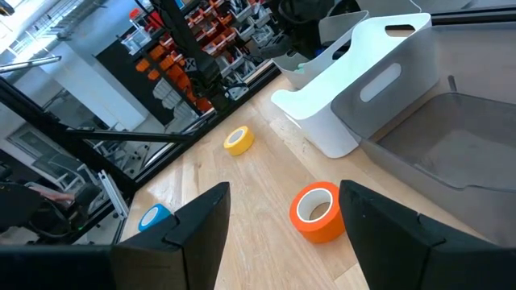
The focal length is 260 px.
Input: Applying a synthetic depth-of-field filter focused right near the lens, which would lose more detail, the yellow tape at (239, 140) or the orange tape at (319, 229)?
Output: the yellow tape
Input: To widen the gap between the orange tape at (319, 229) and the yellow tape at (239, 140) by nudging only the yellow tape at (239, 140), which side of the yellow tape at (239, 140) do you touch, right or left, in the camera's view?
Output: right
Input: After rotating this photo by 180 degrees, is the yellow tape at (239, 140) to the left or right of the orange tape at (319, 229)?
Output: right
Input: Which of the orange tape at (319, 229) or the yellow tape at (239, 140) has the larger y coordinate if y increases upward in the image?
Output: the yellow tape
